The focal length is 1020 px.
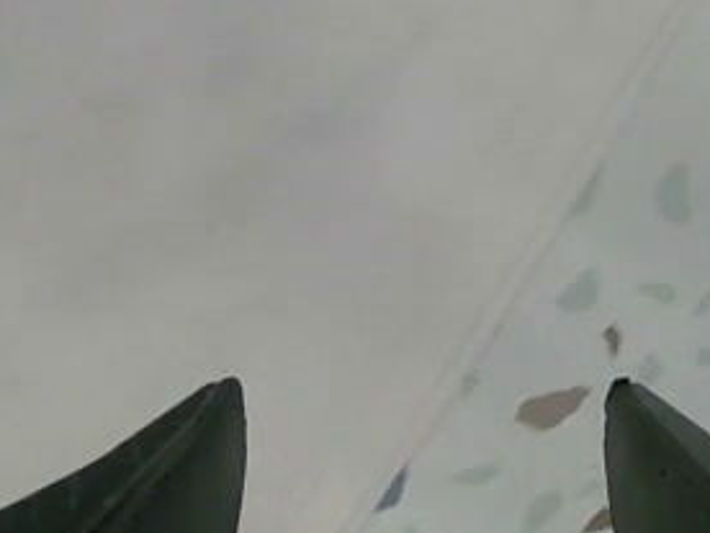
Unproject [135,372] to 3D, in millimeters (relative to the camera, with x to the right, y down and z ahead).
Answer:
(-58, 28, 272)

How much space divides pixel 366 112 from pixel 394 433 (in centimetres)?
9.6

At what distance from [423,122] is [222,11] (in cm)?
5.6

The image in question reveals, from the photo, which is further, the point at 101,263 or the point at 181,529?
the point at 101,263

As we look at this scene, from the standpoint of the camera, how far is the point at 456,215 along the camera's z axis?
0.877 feet

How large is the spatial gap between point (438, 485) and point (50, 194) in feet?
0.46

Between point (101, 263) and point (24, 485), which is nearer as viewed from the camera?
point (101, 263)

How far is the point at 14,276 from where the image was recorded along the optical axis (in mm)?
256

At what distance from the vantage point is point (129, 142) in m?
0.25

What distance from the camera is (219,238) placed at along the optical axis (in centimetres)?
26.0

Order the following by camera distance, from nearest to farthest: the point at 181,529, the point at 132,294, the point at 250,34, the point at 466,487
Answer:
the point at 181,529 < the point at 250,34 < the point at 132,294 < the point at 466,487

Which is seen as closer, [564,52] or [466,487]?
[564,52]

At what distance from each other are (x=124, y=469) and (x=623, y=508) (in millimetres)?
64

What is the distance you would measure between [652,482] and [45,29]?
0.581 feet

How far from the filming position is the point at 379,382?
11.20 inches

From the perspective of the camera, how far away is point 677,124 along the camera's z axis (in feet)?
0.87

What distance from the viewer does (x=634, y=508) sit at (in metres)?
0.12

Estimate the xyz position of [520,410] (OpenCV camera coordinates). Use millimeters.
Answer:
(49, 43, 296)

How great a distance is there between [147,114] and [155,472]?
0.505ft

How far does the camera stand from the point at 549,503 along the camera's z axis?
1.024ft

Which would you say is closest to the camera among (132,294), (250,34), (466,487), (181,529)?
(181,529)

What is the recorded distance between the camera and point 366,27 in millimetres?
244

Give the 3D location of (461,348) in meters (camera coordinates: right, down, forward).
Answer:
(0.030, 0.023, 0.284)
